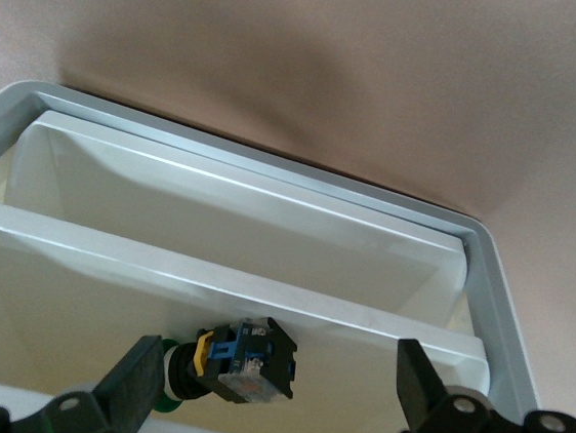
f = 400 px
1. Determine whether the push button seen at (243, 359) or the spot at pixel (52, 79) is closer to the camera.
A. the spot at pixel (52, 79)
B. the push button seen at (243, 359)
B. the push button seen at (243, 359)
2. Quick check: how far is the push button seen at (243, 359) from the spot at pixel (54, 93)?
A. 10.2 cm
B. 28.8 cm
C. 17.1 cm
C. 17.1 cm
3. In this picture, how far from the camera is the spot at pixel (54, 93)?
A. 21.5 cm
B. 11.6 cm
A. 21.5 cm
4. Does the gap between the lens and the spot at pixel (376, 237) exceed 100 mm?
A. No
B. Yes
B. Yes
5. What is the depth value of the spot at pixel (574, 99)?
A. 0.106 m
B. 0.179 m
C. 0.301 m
B. 0.179 m
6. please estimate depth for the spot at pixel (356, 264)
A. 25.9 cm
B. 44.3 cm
A. 25.9 cm
